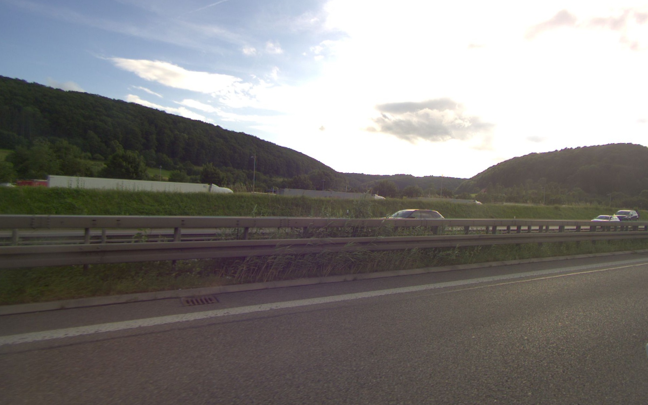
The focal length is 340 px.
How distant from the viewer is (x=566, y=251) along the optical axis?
11.9 m

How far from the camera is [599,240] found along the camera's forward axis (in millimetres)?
13973

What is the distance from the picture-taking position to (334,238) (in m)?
7.59

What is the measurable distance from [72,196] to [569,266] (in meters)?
27.0

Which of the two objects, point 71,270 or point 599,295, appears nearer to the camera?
point 71,270

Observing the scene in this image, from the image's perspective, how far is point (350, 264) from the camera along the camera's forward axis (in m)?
7.70

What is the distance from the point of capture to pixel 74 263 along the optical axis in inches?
227

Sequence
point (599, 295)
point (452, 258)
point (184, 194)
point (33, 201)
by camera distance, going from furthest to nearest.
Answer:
point (184, 194), point (33, 201), point (452, 258), point (599, 295)

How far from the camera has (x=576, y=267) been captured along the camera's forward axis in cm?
927

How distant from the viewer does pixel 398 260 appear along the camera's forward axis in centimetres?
838

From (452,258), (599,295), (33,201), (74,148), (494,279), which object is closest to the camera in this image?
(599,295)

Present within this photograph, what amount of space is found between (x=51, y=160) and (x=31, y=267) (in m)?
58.9

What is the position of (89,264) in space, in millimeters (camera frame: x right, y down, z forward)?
(-3958, 1006, 5851)

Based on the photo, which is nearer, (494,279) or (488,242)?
(494,279)

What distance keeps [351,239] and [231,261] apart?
2669 millimetres

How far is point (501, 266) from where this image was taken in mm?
8976

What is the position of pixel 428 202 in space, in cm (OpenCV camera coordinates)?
(1221, 4, 3989)

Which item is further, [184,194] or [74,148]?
[74,148]

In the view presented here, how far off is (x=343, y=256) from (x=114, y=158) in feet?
218

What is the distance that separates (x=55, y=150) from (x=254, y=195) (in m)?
41.2

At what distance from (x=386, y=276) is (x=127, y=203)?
22.0 m

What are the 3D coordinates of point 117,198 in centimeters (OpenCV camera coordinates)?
(-1437, -27, 2416)

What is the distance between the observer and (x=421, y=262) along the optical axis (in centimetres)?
855
